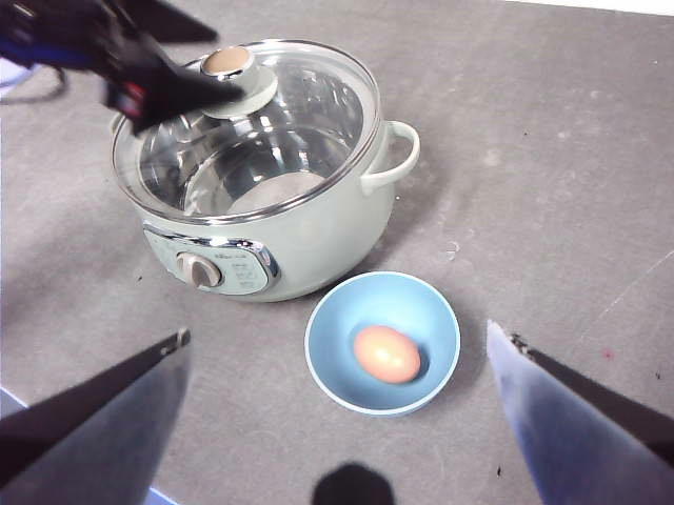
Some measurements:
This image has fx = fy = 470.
* **egg position in the image:** (387, 355)
